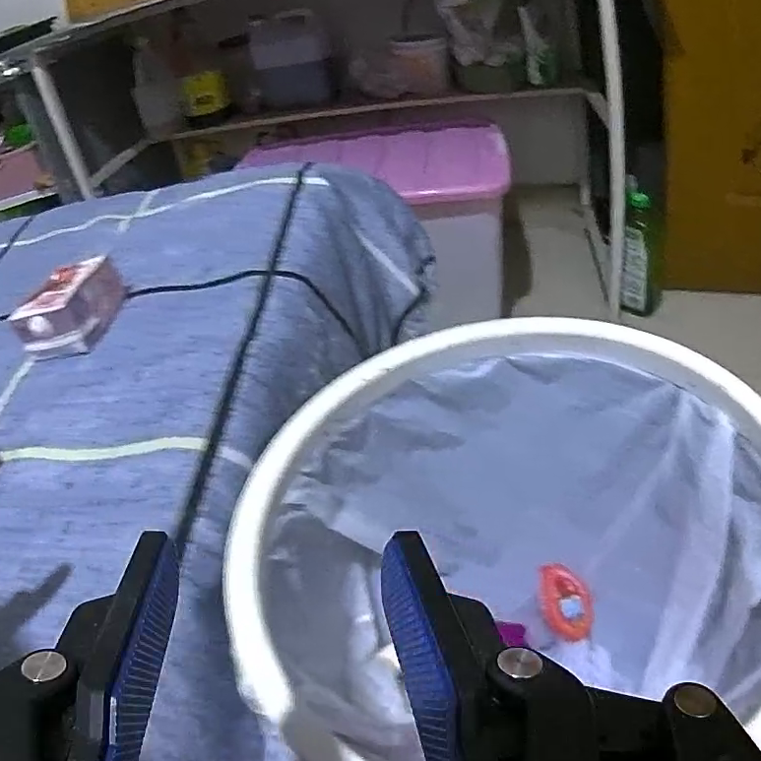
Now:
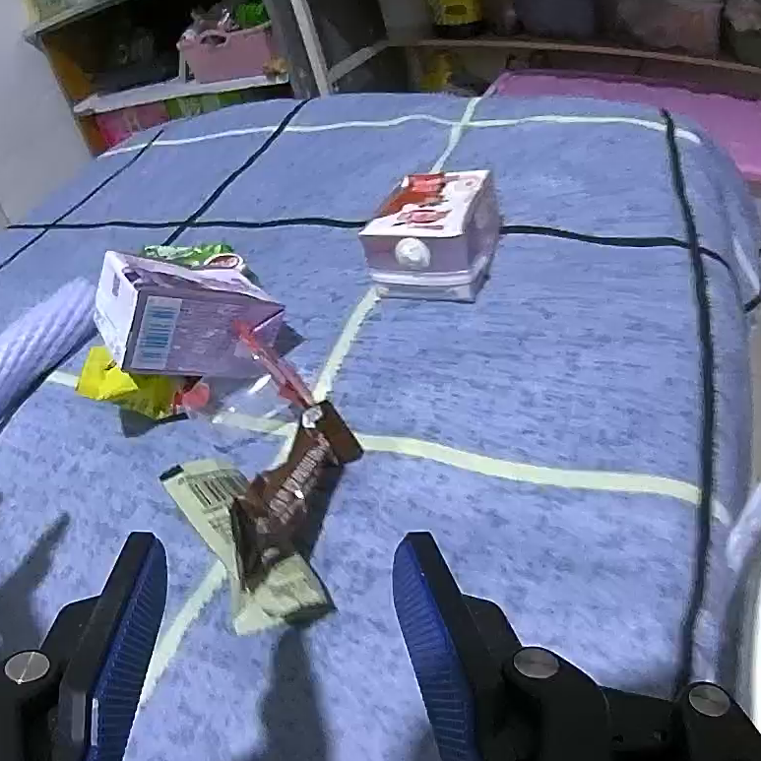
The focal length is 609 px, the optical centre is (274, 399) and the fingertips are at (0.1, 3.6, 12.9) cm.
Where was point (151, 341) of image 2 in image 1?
out of view
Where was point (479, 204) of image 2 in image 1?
[90, 281]
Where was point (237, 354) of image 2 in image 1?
out of view
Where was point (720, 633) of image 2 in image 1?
[219, 534]
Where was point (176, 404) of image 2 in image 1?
out of view
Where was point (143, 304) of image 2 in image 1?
out of view
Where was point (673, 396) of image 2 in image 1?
[202, 383]
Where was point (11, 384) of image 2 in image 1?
out of view
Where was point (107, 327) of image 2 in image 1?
out of view
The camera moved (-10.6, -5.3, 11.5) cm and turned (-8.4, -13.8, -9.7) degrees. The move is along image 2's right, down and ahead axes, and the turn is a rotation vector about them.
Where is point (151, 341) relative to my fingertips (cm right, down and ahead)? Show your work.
Same point in image 1: out of view, so can't triangulate
Estimated depth ≈ 23.8 cm
Right of the camera = (x − centre x) × depth / focal length = (151 − 274) × 23.8 / 609 = -4.8 cm
Down from the camera = (y − centre y) × depth / focal length = (341 − 399) × 23.8 / 609 = -2.3 cm
From the fingertips = (right, down, depth) − fingertips = (-4.8, -2.3, 23.8) − (0.1, 3.6, 12.9) = (-4.9, -5.9, 10.9) cm
If I closed now, would that point be between the fingertips? no
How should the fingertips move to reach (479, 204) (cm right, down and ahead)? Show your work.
Same point in image 1: (90, 281)
Lens distortion: too large to triangulate
Estimated depth ≈ 26.6 cm
Right of the camera ≈ 9.7 cm
Down from the camera ≈ -9.3 cm
From the fingertips = (right, down, depth) − fingertips = (9.7, -9.3, 26.6) − (0.1, 3.6, 12.9) = (9.6, -12.9, 13.7) cm
If I closed now, would that point be between the fingertips? no
